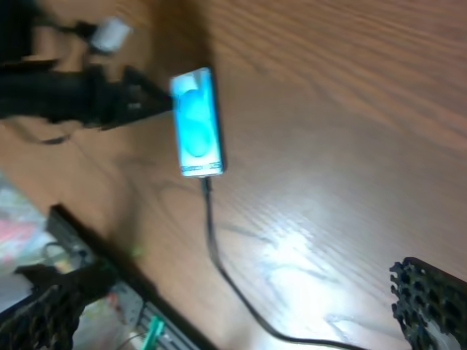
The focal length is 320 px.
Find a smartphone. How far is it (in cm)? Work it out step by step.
Location: (192, 84)
Edges: (189, 72), (202, 175)
Span in pixels = √((202 - 189)² + (175 - 72)²) = 104 px
True span ≈ 14.1 cm
Depth = focal length × true span / span in pixels = 320 × 14.1 / 104 = 43.4 cm
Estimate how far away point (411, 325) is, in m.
0.079
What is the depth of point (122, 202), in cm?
55.9
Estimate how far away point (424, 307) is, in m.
0.075
